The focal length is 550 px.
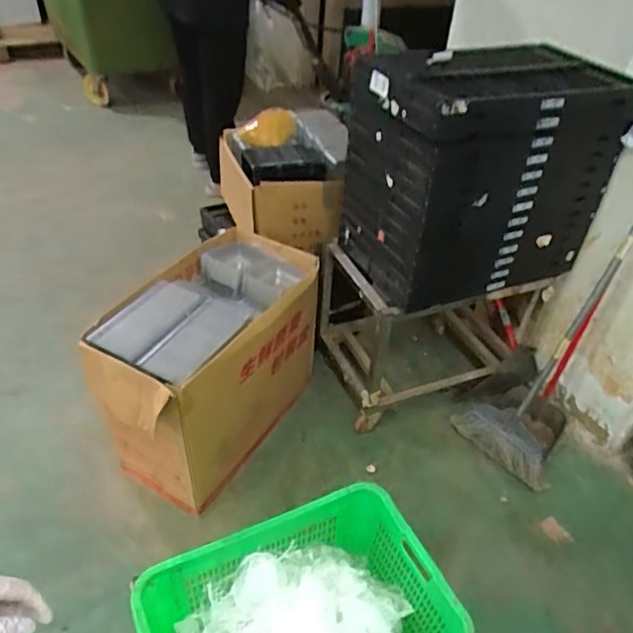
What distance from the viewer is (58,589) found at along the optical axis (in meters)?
1.403

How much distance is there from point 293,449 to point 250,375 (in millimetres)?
395

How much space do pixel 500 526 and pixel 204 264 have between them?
1130 mm

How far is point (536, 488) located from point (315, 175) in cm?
124.9

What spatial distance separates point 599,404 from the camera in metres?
1.670

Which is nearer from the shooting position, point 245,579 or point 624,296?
point 245,579

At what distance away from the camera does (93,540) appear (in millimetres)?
1470

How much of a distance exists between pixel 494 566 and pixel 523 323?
78.5 centimetres

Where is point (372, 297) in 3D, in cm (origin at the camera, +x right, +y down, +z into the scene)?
(16.4, -5.1, 162.2)

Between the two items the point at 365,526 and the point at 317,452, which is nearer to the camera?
the point at 365,526

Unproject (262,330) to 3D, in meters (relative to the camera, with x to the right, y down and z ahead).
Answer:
(-0.135, 0.038, 1.390)

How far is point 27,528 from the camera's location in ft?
4.901

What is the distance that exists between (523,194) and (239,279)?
31.68 inches

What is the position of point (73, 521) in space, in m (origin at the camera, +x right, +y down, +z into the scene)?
(-0.670, 0.568, 1.503)

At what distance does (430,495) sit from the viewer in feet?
5.121

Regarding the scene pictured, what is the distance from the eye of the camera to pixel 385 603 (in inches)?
45.44

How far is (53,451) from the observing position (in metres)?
1.614

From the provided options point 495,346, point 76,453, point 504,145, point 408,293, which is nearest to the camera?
point 504,145

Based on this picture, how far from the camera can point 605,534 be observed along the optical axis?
144.7 cm

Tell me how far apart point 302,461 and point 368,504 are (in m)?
0.465

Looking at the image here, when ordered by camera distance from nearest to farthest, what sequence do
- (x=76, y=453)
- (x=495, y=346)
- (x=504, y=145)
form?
(x=504, y=145), (x=76, y=453), (x=495, y=346)

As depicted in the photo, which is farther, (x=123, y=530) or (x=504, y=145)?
(x=123, y=530)

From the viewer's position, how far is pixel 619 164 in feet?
4.715
